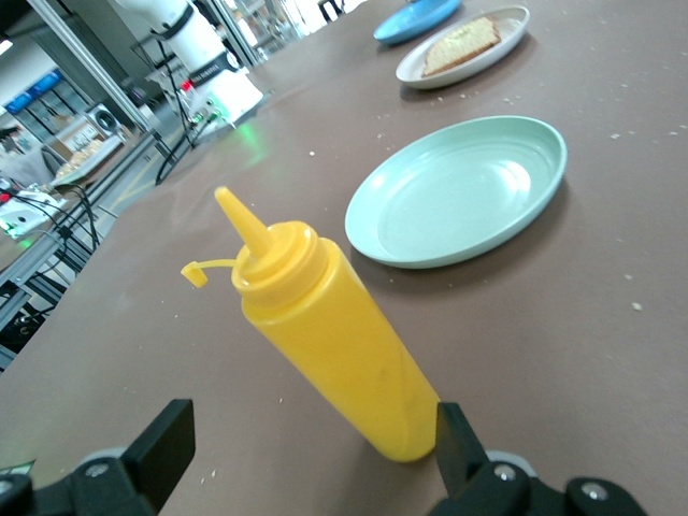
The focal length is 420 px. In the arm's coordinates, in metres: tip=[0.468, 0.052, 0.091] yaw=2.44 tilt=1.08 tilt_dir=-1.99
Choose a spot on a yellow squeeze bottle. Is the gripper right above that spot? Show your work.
Yellow squeeze bottle: at (323, 323)
Where the gripper would land: (416, 499)
Error right in the image ~ 0.015 m, ignoring height (the point only appears left of the landing spot because of the viewpoint)
Error up in the image ~ 0.021 m
Image right, in the arm's axes = (cos(yaw), sin(yaw)) = (cos(2.44), sin(2.44)) = (-0.764, 0.645)
Image up, in the arm's axes = (-sin(yaw), cos(yaw)) = (-0.645, -0.764)
Move = error right * image right + error up * image up = 0.015 * (-0.764, 0.645) + 0.021 * (-0.645, -0.764) = (-0.025, -0.006) m
Target = tip + move = (0.468, 0.052) + (-0.025, -0.006) = (0.443, 0.046) m
Length of the move = sqrt((-0.025)**2 + (-0.006)**2) = 0.026 m
Lined up (within 0.02 m)? 0.026 >= 0.02, so no
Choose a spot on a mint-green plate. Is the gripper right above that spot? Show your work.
Mint-green plate: at (463, 188)
Where the gripper would land: (416, 499)
Error right in the image ~ 0.090 m
Error up in the image ~ 0.250 m
Image right, in the arm's axes = (cos(yaw), sin(yaw)) = (cos(2.44), sin(2.44)) = (-0.764, 0.645)
Image up, in the arm's axes = (-sin(yaw), cos(yaw)) = (-0.645, -0.764)
Move = error right * image right + error up * image up = 0.090 * (-0.764, 0.645) + 0.250 * (-0.645, -0.764) = (-0.230, -0.133) m
Target = tip + move = (0.468, 0.052) + (-0.230, -0.133) = (0.238, -0.081) m
Length of the move = sqrt((-0.230)**2 + (-0.133)**2) = 0.266 m
Lined up (within 0.02 m)? 0.266 >= 0.02, so no
